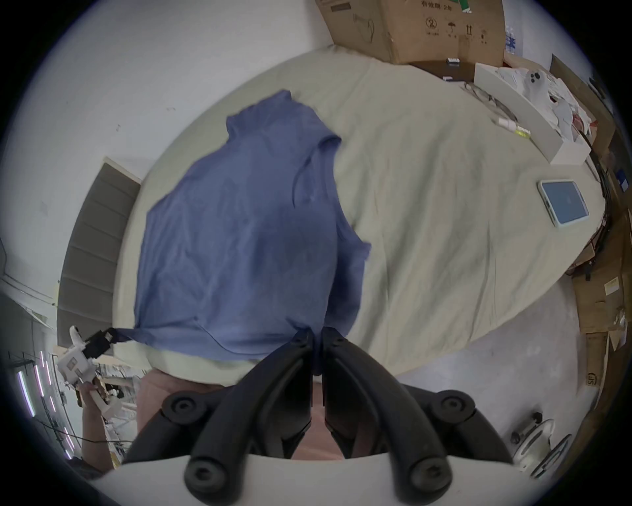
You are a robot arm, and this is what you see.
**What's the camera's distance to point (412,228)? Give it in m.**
About 0.188 metres.

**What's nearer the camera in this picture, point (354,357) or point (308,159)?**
The nearer one is point (354,357).

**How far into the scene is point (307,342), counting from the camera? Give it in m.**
I'd estimate 0.087 metres.

